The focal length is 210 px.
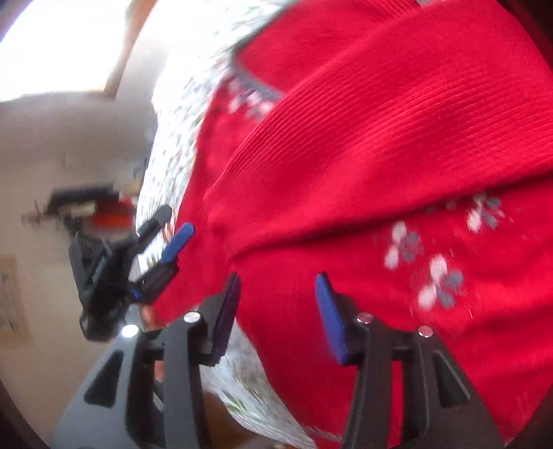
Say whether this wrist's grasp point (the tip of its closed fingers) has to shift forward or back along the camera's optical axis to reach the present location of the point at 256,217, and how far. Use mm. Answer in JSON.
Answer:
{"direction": "forward", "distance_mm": 56}

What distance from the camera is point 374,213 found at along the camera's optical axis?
11.2cm

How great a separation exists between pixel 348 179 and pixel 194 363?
11.8cm

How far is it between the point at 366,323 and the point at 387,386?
3.1 cm

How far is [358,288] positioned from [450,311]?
2.67 inches

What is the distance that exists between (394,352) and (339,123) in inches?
4.84

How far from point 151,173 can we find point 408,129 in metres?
0.477

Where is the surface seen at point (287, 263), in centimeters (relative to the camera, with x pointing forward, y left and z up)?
(17.8, -0.7, -3.2)

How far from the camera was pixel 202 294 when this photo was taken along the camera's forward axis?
1.003 ft

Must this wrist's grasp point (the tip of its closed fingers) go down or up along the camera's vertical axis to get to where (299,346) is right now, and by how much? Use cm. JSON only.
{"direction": "down", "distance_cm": 8.1}

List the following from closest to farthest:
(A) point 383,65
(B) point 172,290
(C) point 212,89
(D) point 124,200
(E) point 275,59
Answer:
1. (A) point 383,65
2. (E) point 275,59
3. (C) point 212,89
4. (B) point 172,290
5. (D) point 124,200

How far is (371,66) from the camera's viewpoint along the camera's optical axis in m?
0.092

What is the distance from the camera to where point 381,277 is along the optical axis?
4.84 inches

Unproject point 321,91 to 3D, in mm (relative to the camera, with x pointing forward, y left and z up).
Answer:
(114, -28, 87)

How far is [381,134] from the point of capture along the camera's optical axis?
0.098 m

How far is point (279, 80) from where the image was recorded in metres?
0.137

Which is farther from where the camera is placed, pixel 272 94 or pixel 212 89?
pixel 212 89

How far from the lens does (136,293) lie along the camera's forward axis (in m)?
0.210

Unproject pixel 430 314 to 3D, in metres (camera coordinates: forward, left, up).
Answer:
(0.099, -0.095, -0.056)

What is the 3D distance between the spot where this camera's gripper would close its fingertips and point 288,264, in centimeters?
4.8

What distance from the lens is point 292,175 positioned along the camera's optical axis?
0.149 metres

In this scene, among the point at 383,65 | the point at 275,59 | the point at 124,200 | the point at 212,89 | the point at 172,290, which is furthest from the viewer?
the point at 124,200

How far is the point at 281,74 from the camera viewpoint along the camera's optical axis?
13.4 cm

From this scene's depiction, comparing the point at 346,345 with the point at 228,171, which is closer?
the point at 346,345

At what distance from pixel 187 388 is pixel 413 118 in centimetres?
14.7

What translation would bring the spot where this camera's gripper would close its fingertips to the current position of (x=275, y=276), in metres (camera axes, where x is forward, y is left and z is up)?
(0.061, 0.004, -0.010)

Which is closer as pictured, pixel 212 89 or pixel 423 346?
pixel 423 346
